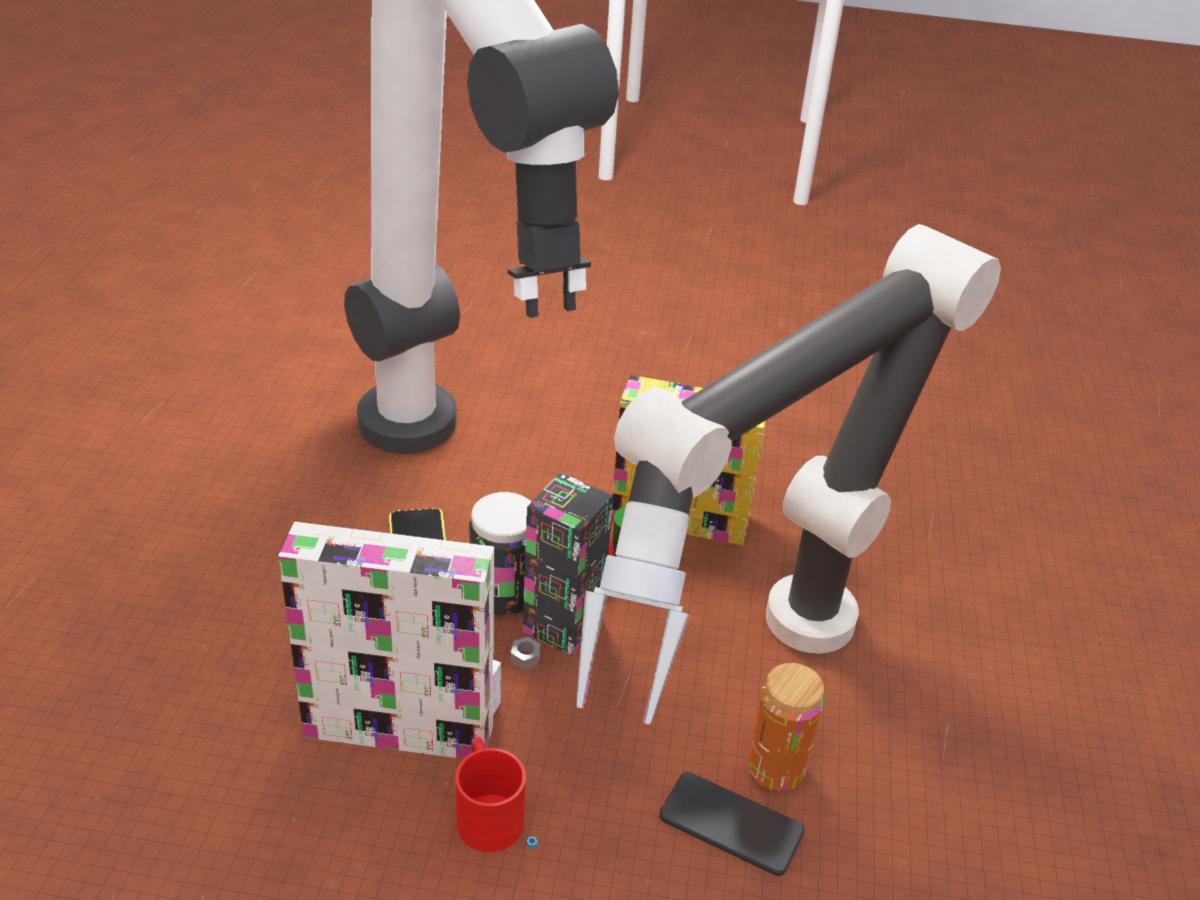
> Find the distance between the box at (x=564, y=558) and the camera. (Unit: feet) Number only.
4.6
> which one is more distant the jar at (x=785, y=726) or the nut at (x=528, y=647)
nut
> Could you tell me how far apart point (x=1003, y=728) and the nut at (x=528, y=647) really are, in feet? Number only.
1.8
